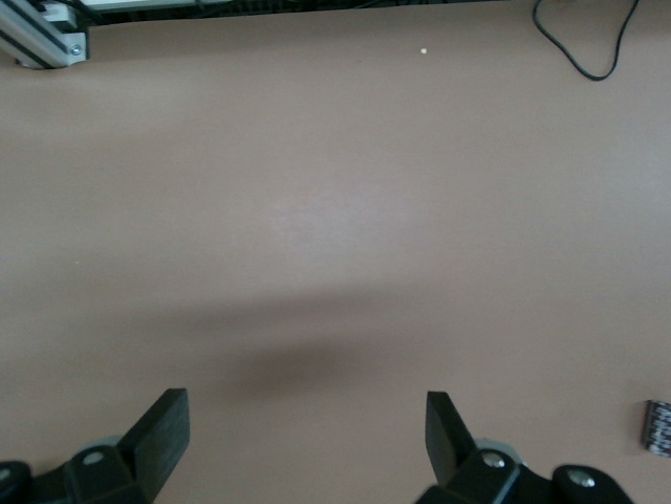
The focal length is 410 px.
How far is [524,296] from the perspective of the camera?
0.510 m

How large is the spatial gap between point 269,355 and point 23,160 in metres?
0.369

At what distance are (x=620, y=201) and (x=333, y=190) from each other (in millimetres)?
369

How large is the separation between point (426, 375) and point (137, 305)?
0.359m

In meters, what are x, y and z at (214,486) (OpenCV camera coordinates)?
(-0.150, 0.281, 0.486)

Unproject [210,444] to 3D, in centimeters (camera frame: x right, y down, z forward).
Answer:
(-15.4, 23.0, 48.6)

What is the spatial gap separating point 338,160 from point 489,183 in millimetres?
191

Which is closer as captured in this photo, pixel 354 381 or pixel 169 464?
pixel 169 464

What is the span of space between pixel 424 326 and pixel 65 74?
523mm

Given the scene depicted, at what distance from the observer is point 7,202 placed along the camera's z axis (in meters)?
0.469

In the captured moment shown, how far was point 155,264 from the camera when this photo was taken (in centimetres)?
48.0

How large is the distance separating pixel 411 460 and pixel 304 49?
52.1 cm

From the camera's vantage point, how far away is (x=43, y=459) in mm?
472

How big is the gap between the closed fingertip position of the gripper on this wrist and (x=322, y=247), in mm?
336

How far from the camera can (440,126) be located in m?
0.502

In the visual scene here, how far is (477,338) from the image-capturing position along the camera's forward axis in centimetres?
50.6

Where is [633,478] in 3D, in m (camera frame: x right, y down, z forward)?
(0.382, 0.290, 0.520)

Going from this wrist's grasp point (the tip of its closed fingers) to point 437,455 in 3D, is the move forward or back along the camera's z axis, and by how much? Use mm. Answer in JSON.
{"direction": "back", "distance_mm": 34}

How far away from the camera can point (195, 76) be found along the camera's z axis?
0.482m

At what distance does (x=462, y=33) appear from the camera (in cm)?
50.3

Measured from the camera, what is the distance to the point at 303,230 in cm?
49.2

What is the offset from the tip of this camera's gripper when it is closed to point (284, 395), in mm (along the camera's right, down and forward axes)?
(-54, 112, 327)

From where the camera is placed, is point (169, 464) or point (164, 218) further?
point (164, 218)

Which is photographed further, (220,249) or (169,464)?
(220,249)

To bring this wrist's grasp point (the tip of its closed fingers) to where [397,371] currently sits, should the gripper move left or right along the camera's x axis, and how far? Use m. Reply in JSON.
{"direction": "right", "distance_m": 0.084}
